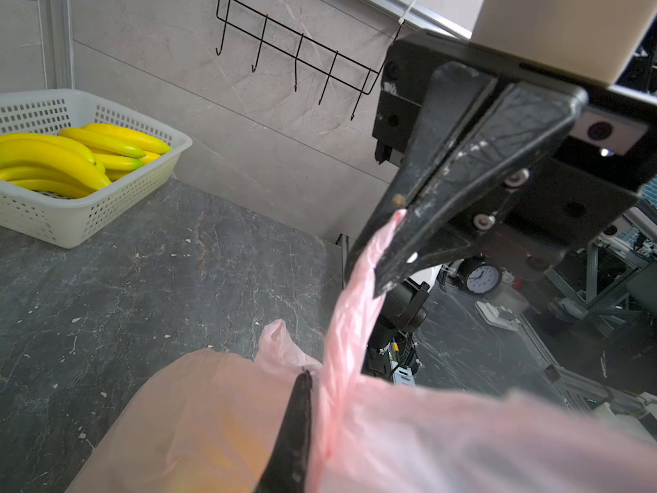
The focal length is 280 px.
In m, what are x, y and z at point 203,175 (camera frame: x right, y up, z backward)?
(-0.329, 0.175, -0.699)

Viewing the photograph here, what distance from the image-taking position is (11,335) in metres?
0.284

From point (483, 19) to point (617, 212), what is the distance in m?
0.080

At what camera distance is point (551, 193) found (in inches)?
4.39

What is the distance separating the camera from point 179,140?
58.3 centimetres

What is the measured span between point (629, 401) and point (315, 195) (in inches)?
33.33

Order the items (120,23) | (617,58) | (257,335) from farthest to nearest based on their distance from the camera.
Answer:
(120,23) → (257,335) → (617,58)

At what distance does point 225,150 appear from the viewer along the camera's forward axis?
66.6 cm

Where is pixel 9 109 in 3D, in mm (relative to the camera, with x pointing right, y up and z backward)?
(-540, 216, -424)

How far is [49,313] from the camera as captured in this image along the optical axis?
31.5 cm

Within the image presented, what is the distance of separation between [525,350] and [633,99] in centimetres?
78.8

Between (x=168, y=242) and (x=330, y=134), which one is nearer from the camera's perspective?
(x=168, y=242)

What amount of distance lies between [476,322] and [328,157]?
0.531 m

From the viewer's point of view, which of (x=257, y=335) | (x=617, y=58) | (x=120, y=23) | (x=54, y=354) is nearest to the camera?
(x=617, y=58)

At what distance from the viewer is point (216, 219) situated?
23.14 inches

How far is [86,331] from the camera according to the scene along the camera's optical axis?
320 mm

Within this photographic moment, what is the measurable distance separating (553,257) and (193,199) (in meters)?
0.642

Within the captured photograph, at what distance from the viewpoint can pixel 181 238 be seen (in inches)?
19.86

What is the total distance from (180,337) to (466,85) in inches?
15.86

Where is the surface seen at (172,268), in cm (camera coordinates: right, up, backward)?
(-25.9, -3.4, -44.2)

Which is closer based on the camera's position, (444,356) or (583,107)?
(583,107)

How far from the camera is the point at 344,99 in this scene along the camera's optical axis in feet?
1.981
